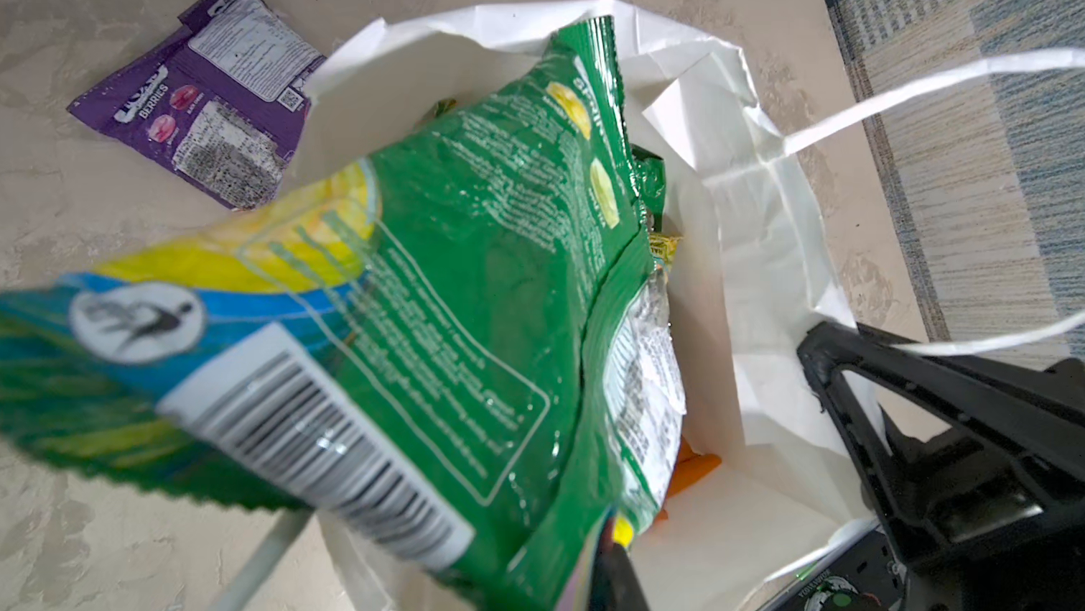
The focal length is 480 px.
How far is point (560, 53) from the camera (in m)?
0.134
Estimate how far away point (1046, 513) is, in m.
0.136
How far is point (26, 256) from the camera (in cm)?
30.2
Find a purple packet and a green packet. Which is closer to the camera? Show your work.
Purple packet: pixel (204, 102), depth ≈ 31.6 cm
Green packet: pixel (466, 296), depth ≈ 7.6 cm
Depths: 7.6 < 31.6
Closer: green packet
